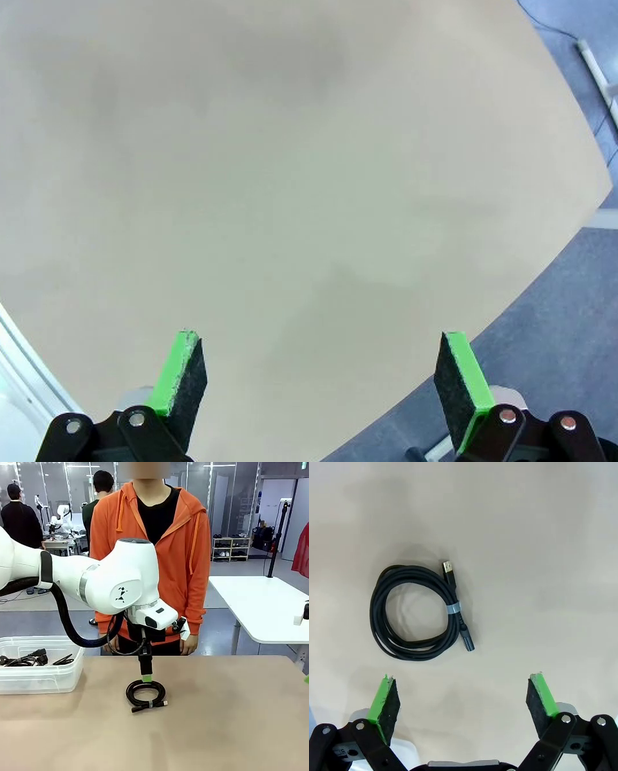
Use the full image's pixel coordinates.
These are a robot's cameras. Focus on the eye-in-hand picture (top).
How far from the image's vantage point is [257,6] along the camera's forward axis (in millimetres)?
328

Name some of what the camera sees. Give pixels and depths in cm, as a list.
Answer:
- tabletop (220, 165): 32.8 cm

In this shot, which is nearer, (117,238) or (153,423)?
(153,423)

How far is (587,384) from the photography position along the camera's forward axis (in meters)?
1.522

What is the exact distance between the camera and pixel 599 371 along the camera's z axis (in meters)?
1.535

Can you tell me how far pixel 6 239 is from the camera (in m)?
0.292

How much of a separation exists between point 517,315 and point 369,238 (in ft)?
4.345

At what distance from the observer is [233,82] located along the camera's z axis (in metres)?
0.327

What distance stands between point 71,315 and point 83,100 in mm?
181

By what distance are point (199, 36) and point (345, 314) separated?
0.269m

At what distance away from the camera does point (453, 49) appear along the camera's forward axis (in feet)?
1.196

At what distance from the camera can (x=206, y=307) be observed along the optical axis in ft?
1.082

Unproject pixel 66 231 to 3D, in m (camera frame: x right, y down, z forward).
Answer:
(-0.198, -0.001, 0.304)

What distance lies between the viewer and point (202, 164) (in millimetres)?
325

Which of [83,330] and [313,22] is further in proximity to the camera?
[313,22]

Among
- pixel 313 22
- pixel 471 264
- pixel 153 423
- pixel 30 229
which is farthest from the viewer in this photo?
pixel 471 264

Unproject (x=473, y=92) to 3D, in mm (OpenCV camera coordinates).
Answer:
(159, -136, 370)

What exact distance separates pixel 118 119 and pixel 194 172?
0.079 m
